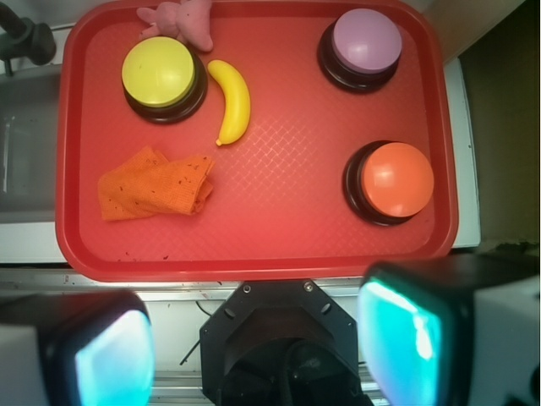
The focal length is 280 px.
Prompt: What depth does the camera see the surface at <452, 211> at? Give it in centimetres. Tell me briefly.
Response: The scene depth at the surface at <452, 211> is 27.8 cm.

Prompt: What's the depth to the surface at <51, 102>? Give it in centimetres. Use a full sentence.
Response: The z-distance from the camera to the surface at <51, 102> is 29.3 cm.

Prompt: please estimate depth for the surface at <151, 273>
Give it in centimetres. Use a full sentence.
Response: Seen from the camera, the surface at <151, 273> lies at a depth of 27.0 cm.

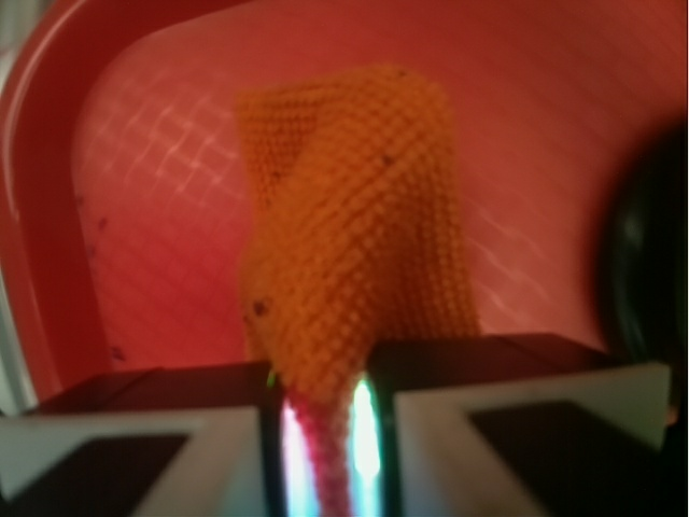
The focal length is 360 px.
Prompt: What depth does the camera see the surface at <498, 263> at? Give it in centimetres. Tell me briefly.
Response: The scene depth at the surface at <498, 263> is 8.9 cm.

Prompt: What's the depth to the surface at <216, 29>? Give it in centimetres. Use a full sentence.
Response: The z-distance from the camera to the surface at <216, 29> is 9.2 cm.

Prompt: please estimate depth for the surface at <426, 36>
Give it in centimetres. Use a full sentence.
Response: Seen from the camera, the surface at <426, 36> lies at a depth of 8.5 cm.

